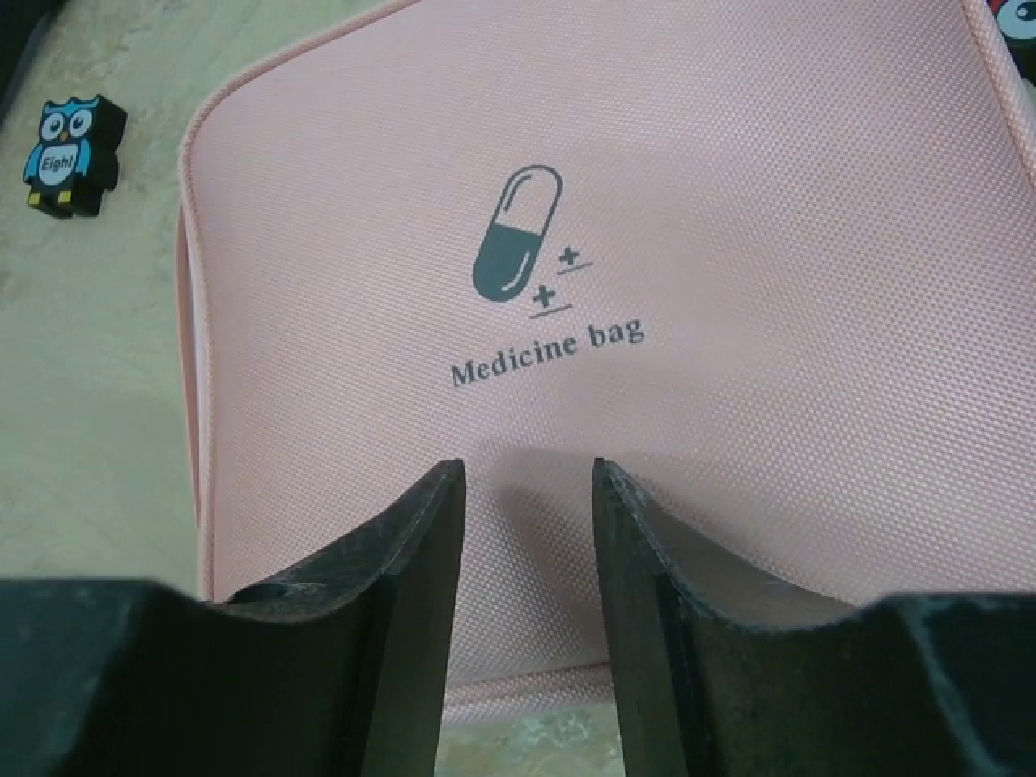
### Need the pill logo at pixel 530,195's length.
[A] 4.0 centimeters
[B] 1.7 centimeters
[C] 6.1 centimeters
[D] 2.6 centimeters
A

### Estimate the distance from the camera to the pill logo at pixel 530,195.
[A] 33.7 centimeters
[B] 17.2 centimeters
B

